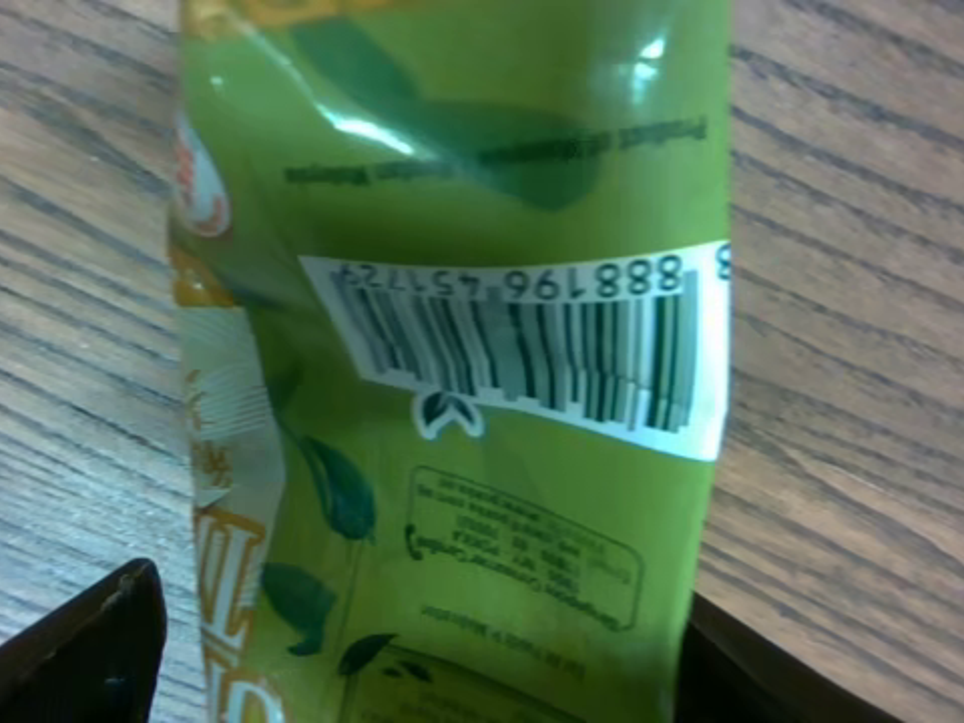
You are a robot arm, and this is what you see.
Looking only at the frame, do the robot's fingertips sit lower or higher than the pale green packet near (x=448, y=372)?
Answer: Lower
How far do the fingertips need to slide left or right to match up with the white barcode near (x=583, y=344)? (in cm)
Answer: 2.0cm to the right
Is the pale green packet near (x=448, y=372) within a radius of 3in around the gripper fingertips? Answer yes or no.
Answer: Yes
